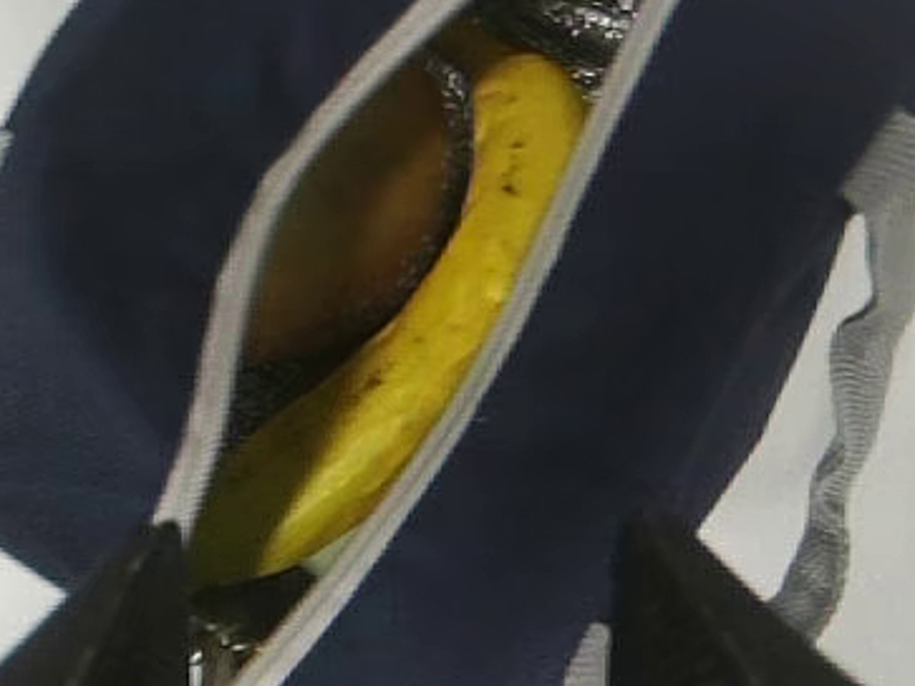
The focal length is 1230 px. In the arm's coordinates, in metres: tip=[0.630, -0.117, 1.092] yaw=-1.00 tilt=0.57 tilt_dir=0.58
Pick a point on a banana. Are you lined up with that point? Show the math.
Banana: pixel (326, 457)
Spot straight below the gripper: (387, 571)
Error right in the image ≈ -0.011 m
Error up in the image ≈ 0.020 m
Image right, in the arm's axes = (cos(yaw), sin(yaw)) = (cos(-1.00), sin(-1.00)) = (0.540, -0.841)
Image up, in the arm's axes = (-sin(yaw), cos(yaw)) = (0.841, 0.540)
Move = error right * image right + error up * image up = -0.011 * (0.540, -0.841) + 0.020 * (0.841, 0.540) = (0.011, 0.020) m
Goal = tip + move = (0.630, -0.117) + (0.011, 0.020) = (0.641, -0.097) m
Distance to move = sqrt(0.011^2 + 0.020^2) = 0.023 m
Lined up (within 0.02 m)? 0.023 >= 0.02, so no
